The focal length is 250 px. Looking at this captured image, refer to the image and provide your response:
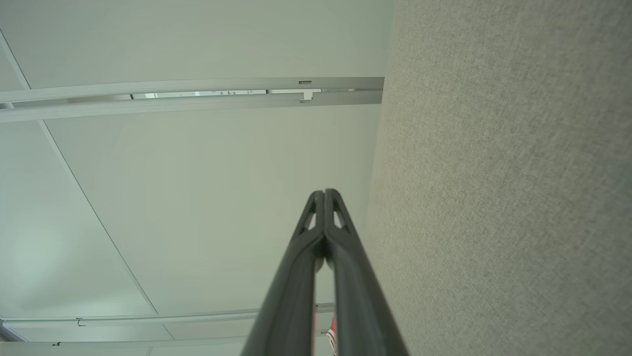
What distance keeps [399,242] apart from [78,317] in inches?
62.97

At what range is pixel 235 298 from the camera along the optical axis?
1108 millimetres

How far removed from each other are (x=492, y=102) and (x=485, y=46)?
40mm

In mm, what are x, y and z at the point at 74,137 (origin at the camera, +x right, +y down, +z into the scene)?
(-714, -120, 701)

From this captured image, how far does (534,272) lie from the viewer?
0.447 feet

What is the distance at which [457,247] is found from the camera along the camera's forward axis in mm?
202

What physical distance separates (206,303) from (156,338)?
0.426 m

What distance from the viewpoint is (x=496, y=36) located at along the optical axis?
0.501ft

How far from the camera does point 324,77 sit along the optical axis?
26.83 inches

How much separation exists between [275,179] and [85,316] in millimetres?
1208

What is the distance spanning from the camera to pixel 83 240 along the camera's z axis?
892 mm

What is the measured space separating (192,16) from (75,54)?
332mm

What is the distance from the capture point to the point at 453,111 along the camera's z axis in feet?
0.656

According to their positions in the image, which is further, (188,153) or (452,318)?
(188,153)

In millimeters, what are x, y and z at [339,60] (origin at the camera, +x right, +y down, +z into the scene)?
(63, -316, 663)

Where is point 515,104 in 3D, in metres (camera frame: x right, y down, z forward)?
(0.118, -0.043, 0.142)

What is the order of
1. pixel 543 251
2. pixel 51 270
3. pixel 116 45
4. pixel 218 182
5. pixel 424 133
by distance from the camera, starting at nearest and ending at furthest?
pixel 543 251 < pixel 424 133 < pixel 116 45 < pixel 218 182 < pixel 51 270

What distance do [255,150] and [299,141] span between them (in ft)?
0.465

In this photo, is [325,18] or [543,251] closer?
[543,251]

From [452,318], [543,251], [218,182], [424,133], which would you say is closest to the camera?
[543,251]

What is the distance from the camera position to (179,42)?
616 millimetres

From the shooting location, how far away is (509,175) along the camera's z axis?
14.9cm

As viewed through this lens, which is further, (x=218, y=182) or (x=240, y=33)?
(x=218, y=182)
